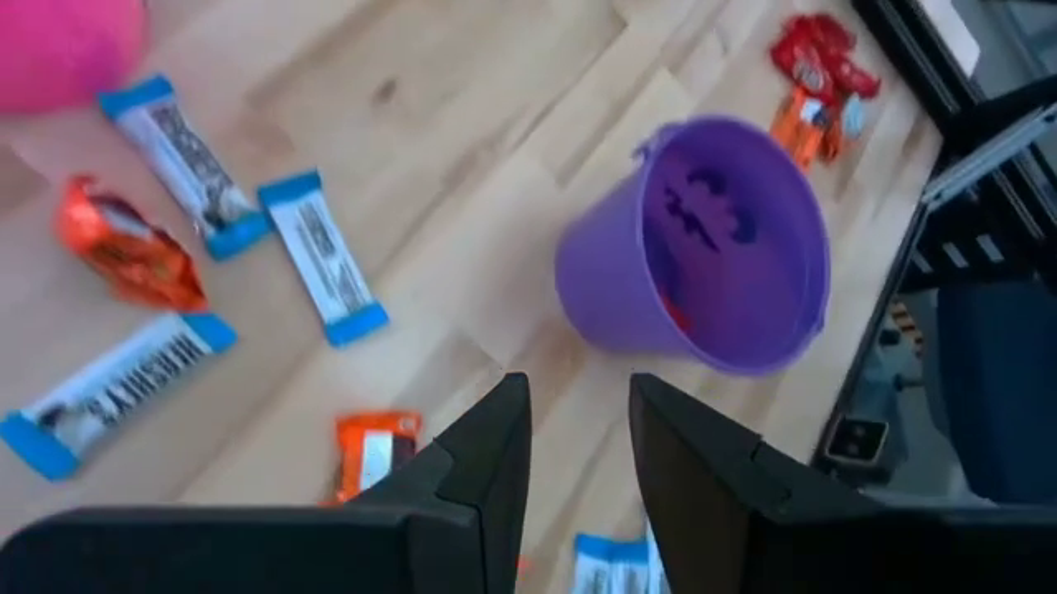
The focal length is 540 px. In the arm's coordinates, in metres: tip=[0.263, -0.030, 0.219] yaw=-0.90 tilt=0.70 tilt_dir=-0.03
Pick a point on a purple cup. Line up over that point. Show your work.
Purple cup: at (702, 248)
Where the gripper would land: (367, 393)
Error right in the image ≈ 0.228 m
Error up in the image ≈ 0.104 m
Image right, in the arm's axes = (cos(yaw), sin(yaw)) = (cos(-0.90), sin(-0.90)) = (0.622, -0.783)
Image up, in the arm's axes = (-sin(yaw), cos(yaw)) = (0.783, 0.622)
Move = error right · image right + error up · image up = 0.228 · (0.622, -0.783) + 0.104 · (0.783, 0.622) = (0.223, -0.114) m
Target = tip + move = (0.263, -0.030) + (0.223, -0.114) = (0.486, -0.144) m
Length of the move = √(0.223² + (-0.114)²) = 0.250 m
Already lined up (within 0.02 m)? 0.250 ≥ 0.02, so no
